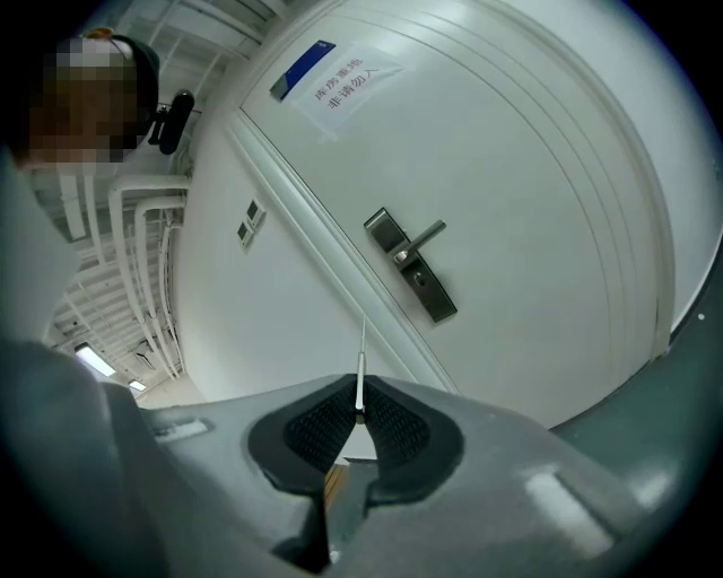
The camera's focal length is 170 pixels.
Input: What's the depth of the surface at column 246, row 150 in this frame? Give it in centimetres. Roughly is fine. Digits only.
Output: 47
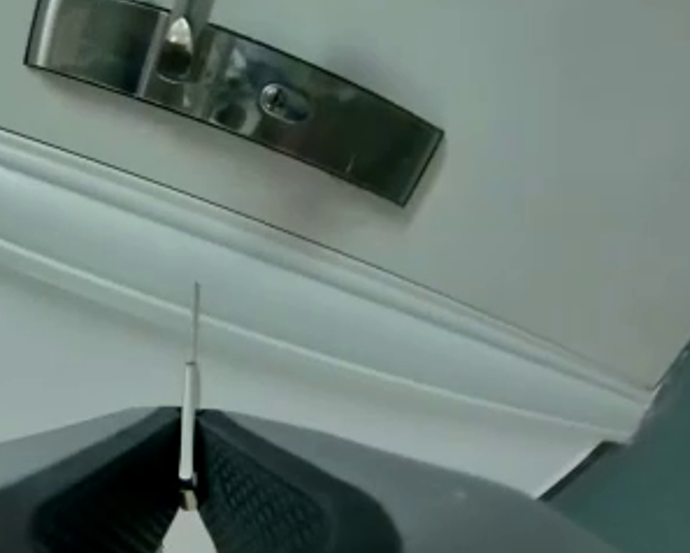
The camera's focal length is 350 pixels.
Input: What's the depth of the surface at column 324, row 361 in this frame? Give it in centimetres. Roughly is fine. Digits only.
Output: 34
